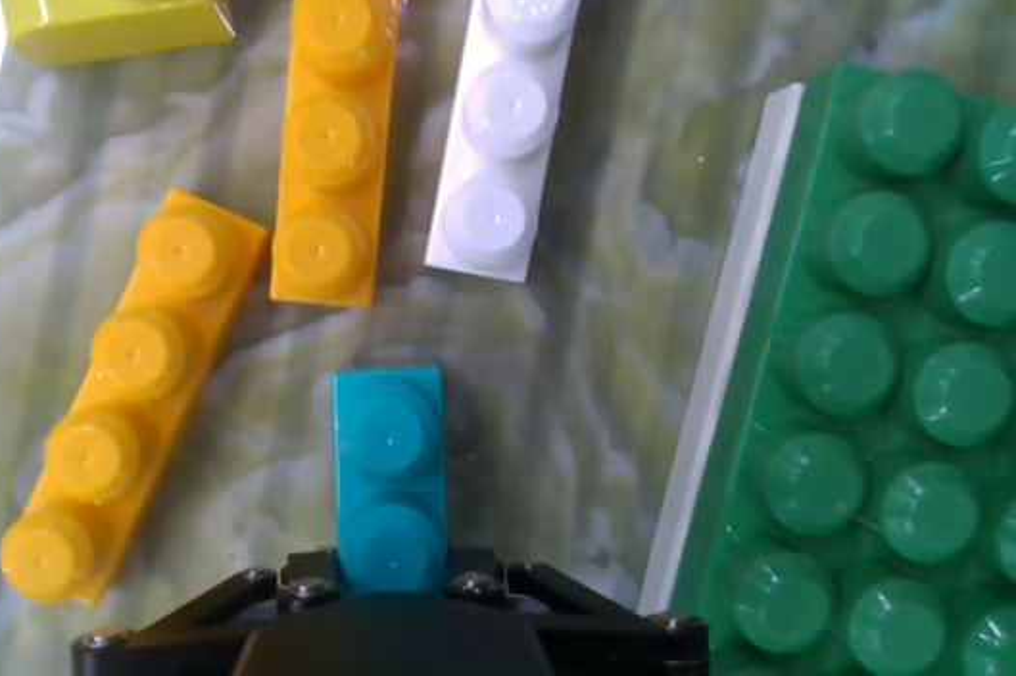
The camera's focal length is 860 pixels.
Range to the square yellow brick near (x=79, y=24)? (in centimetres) Estimated at 24.4 centimetres.
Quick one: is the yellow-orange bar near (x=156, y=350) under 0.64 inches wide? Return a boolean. False
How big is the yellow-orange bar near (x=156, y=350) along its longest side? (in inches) Probably 4.8 inches.
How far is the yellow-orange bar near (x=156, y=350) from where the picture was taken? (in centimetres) Maybe 24.3 centimetres.
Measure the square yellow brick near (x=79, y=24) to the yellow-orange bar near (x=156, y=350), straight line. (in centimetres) 9.4 centimetres or so.
